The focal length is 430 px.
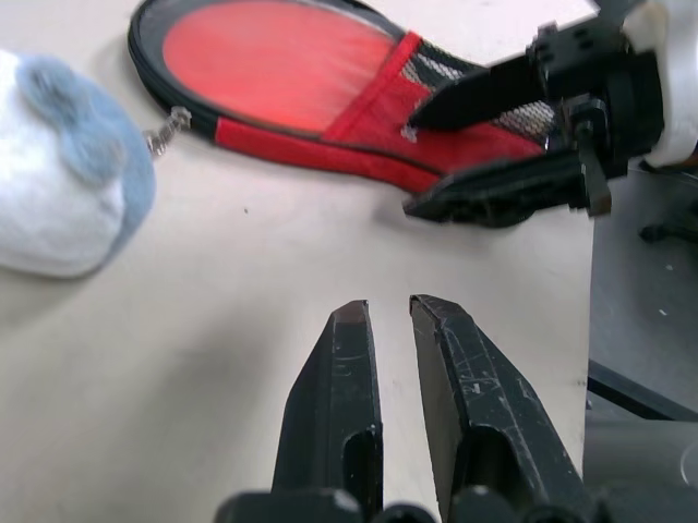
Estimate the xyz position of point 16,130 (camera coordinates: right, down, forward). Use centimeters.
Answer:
(-9.5, -3.8, 12.2)

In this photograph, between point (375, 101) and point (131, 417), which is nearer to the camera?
point (131, 417)

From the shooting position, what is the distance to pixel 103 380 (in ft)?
0.482

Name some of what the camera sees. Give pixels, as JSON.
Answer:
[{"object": "short metal chain", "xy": [167, 131]}]

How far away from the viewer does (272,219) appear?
20.0 cm

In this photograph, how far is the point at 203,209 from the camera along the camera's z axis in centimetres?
19.4

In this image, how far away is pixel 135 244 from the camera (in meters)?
0.177

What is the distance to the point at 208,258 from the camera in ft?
0.599

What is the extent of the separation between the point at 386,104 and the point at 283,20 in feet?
0.324

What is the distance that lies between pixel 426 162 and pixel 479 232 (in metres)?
0.046

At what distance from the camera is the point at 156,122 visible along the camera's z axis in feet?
0.677

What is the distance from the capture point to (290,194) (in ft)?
0.689

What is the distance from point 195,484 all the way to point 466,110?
212 millimetres

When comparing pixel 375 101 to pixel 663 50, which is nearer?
pixel 663 50

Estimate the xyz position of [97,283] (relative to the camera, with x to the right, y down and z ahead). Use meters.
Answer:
(-0.096, 0.008, 0.163)

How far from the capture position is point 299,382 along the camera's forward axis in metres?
0.071
